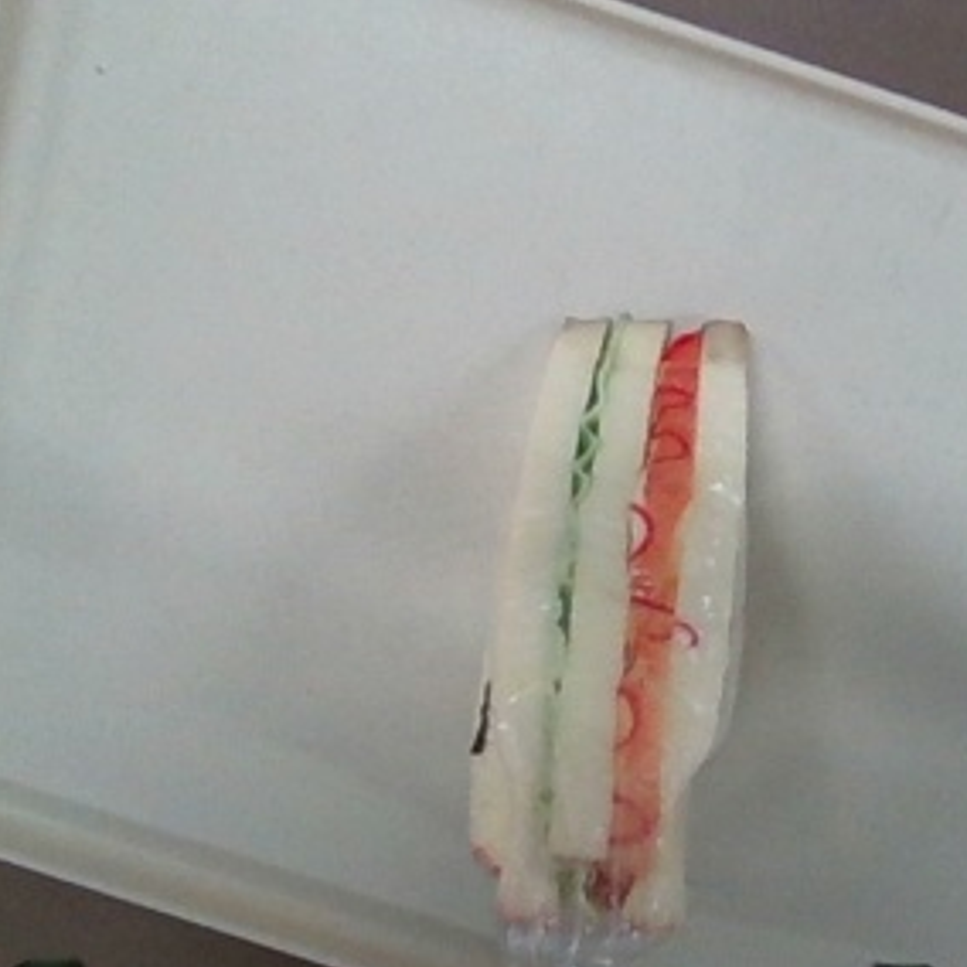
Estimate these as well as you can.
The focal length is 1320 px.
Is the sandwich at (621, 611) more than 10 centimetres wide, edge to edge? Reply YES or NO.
NO
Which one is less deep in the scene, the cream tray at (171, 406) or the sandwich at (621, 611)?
The sandwich
